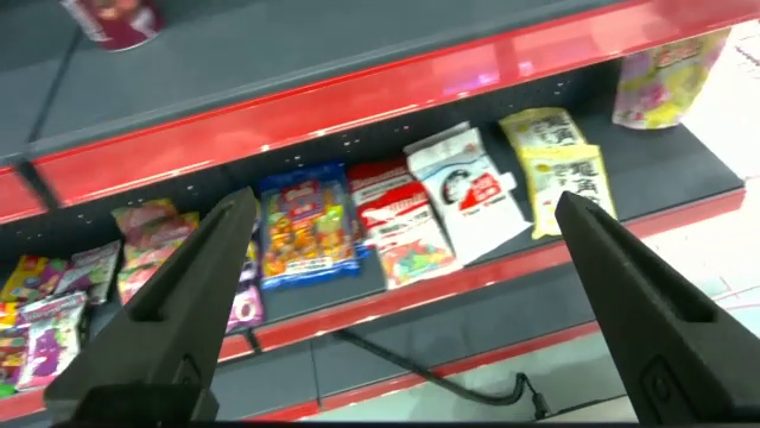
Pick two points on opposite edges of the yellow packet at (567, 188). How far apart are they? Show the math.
Actual span: about 13.2 cm
Opposite edges: (529, 194), (606, 183)
Apparent span = sqrt((606 - 529)^2 + (194 - 183)^2) = 78 px
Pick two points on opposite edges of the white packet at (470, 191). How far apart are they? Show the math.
Actual span: about 20.9 cm
Opposite edges: (443, 140), (498, 244)
Apparent span = sqrt((498 - 443)^2 + (244 - 140)^2) = 118 px
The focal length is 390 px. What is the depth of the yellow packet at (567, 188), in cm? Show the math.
Distance from the camera = focal length * actual span / apparent span = 390 * 13.2 / 78 = 66.0 cm
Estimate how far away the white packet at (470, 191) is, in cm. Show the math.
Distance from the camera = focal length * actual span / apparent span = 390 * 20.9 / 118 = 69.1 cm
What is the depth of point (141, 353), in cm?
6.9
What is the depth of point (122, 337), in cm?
7.3
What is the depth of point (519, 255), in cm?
64.5
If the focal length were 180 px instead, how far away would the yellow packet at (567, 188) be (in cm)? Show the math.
Distance from the camera = focal length * actual span / apparent span = 180 * 13.2 / 78 = 30.5 cm
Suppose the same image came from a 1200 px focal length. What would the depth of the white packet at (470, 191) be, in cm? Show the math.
Distance from the camera = focal length * actual span / apparent span = 1200 * 20.9 / 118 = 212.5 cm
